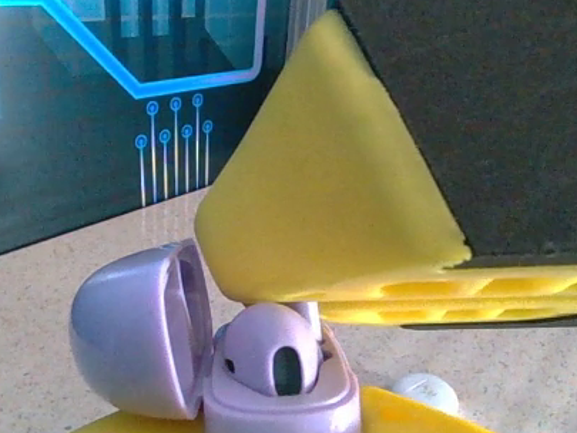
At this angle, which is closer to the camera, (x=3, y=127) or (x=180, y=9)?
(x=3, y=127)

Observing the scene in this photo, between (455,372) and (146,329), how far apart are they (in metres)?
0.453

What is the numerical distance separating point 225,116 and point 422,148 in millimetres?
733

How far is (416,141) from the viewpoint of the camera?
0.061 metres

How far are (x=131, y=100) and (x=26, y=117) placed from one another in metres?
0.129

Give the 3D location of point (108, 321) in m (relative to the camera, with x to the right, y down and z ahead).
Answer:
(-0.021, 0.012, 0.064)

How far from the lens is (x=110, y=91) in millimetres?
619

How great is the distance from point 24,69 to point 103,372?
0.552 metres

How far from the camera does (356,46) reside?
6.5 cm

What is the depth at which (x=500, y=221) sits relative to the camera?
5.7 cm

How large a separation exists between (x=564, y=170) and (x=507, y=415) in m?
0.430

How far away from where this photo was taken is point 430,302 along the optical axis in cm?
8.8

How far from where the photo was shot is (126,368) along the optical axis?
0.063 meters

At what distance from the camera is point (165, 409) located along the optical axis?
6.5 centimetres

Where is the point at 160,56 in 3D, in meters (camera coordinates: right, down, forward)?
(-0.153, -0.191, 0.656)

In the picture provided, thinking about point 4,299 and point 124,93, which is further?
point 124,93

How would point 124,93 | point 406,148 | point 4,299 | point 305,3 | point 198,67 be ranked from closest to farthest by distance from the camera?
point 406,148
point 4,299
point 124,93
point 198,67
point 305,3

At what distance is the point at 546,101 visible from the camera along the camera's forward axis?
5.9 cm

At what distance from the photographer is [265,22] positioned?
0.772 metres

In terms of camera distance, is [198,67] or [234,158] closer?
[234,158]

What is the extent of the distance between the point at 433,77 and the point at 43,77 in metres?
0.570

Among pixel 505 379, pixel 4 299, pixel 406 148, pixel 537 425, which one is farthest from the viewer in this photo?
pixel 4 299

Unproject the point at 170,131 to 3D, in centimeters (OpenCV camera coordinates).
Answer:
(-15.1, -10.8, 70.4)
